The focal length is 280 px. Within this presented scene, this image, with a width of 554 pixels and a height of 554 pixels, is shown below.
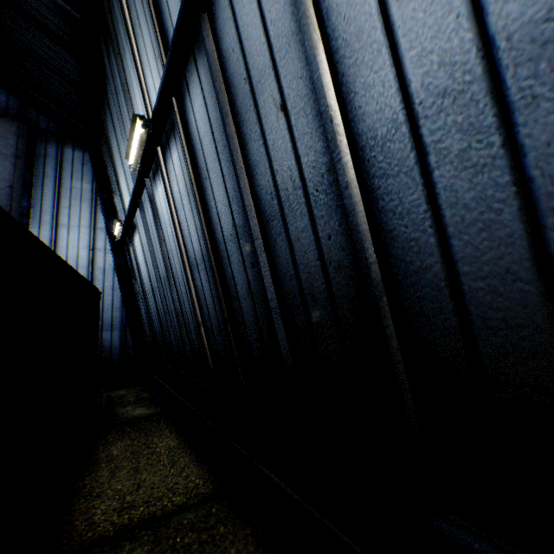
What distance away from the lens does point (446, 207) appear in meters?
1.58

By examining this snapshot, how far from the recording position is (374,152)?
188cm

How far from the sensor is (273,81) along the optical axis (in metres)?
2.55

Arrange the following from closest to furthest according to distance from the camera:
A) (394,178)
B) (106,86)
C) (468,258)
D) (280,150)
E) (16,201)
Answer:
(468,258)
(394,178)
(280,150)
(106,86)
(16,201)

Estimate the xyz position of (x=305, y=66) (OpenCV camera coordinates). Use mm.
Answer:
(232, -1685, 2215)

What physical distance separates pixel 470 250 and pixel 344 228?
890mm

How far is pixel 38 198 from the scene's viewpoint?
11.1m

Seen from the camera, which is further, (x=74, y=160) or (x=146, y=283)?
(x=74, y=160)

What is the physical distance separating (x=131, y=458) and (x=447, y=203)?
6.38 meters

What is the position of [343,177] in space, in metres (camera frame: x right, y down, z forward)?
(0.48, -0.72, 2.00)

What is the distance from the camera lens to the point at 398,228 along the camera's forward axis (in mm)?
1839

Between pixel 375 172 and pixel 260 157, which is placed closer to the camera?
pixel 375 172

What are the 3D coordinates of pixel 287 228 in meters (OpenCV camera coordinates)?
(0.11, -0.48, 2.79)

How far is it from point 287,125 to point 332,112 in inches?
24.5

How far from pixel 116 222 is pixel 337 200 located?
981cm

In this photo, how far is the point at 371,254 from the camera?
200cm

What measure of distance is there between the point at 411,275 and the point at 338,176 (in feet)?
2.86

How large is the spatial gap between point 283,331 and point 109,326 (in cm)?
1129

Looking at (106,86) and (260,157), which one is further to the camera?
(106,86)

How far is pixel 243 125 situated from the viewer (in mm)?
3086

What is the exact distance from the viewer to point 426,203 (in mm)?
1668

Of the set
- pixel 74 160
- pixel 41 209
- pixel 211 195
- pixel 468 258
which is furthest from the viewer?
pixel 74 160

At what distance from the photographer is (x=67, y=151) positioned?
468 inches
